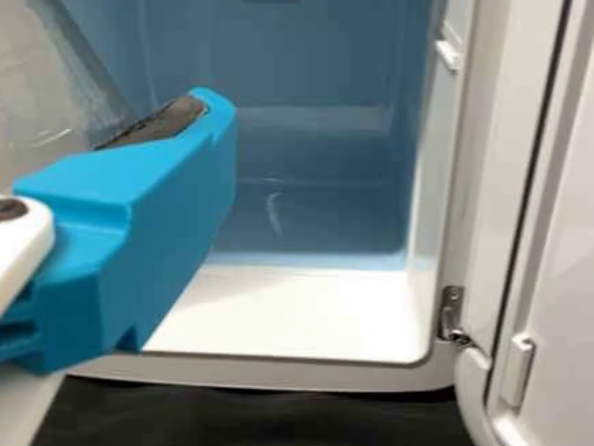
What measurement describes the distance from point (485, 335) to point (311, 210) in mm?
212

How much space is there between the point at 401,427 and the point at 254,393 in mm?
83

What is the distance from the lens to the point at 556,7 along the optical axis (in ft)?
0.66

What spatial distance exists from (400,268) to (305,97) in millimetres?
164

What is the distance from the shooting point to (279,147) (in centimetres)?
49.1

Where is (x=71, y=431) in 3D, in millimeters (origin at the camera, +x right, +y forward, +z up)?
(-121, 322, -112)

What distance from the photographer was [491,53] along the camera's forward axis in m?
0.24

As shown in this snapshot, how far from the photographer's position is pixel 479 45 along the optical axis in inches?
9.34

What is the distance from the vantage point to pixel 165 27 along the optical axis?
44.7cm

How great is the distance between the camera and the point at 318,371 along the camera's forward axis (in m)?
0.33

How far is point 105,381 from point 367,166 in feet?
0.86

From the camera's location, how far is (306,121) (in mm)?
480

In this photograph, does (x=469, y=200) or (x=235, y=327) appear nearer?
(x=469, y=200)

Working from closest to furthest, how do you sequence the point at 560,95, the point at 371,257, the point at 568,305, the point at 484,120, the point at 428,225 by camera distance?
1. the point at 560,95
2. the point at 568,305
3. the point at 484,120
4. the point at 428,225
5. the point at 371,257

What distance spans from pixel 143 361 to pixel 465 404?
17.5 cm

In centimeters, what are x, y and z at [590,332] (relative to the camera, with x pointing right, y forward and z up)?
(10.6, 21.8, -3.9)

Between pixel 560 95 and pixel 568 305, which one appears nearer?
pixel 560 95

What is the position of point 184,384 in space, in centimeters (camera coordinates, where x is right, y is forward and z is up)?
(-6.5, 34.5, -9.3)

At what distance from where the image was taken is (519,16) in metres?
0.22

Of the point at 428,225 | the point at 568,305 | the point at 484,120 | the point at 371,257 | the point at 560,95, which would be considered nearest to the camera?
the point at 560,95

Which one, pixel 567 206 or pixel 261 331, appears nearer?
pixel 567 206

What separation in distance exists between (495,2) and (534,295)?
0.12 metres

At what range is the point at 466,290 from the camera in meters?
0.29
